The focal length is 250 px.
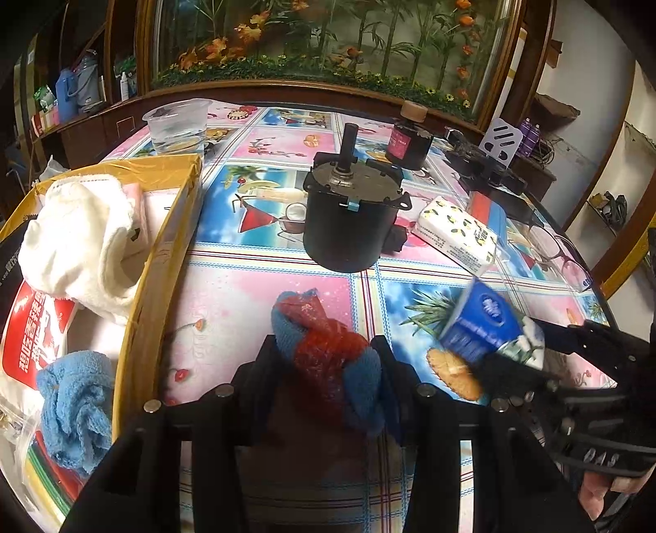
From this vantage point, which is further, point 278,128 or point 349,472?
point 278,128

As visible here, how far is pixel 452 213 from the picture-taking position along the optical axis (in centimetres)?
19.9

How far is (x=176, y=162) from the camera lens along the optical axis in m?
0.172

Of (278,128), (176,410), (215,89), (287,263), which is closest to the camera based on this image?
(176,410)

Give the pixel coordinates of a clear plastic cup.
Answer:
[176, 125]

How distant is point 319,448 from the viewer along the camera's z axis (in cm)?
9.9

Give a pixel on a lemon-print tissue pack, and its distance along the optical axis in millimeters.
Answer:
(455, 234), 185 millimeters

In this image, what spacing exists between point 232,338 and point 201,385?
3.2 centimetres

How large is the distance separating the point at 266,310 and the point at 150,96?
1.411m

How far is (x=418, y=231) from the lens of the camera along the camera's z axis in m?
0.205

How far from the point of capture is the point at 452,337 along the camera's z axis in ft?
0.437

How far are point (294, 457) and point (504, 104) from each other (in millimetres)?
1798

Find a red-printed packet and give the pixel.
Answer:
(33, 332)

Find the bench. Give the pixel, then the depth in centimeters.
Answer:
(246, 295), 14.8 centimeters

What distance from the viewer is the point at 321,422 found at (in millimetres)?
107

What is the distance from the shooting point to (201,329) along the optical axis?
0.129 m

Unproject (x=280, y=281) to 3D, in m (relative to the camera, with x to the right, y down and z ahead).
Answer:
(-0.029, 0.003, 0.160)

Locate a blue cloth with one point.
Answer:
(74, 406)

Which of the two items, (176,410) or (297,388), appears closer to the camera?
(176,410)

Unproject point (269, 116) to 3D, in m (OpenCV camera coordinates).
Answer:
(-0.107, -0.297, 0.394)

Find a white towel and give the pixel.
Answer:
[78, 238]

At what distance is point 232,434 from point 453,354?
0.136 metres

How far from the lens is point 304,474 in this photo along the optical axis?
8.9 cm
